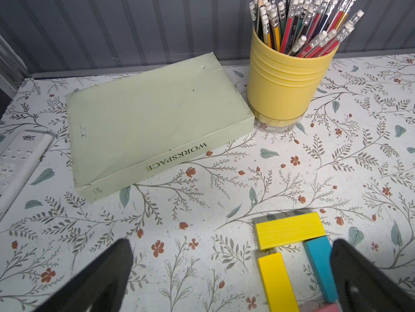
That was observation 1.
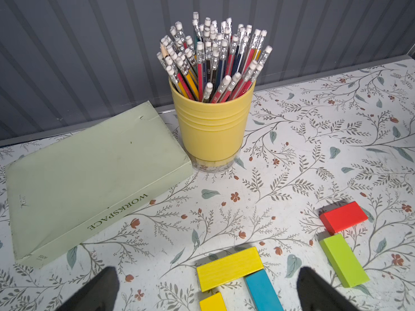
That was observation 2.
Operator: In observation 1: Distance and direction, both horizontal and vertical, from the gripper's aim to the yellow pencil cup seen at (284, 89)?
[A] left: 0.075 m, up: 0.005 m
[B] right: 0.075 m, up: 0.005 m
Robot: B
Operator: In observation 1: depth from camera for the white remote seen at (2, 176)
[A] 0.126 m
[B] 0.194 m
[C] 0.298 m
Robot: C
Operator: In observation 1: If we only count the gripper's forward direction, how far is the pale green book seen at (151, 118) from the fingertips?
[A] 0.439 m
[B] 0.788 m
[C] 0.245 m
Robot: C
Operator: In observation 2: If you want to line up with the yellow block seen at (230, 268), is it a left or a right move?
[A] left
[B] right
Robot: B
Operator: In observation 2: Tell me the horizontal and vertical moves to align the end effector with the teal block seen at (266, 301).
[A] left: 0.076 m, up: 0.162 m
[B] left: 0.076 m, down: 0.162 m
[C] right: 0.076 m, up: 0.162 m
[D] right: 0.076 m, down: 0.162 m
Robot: D
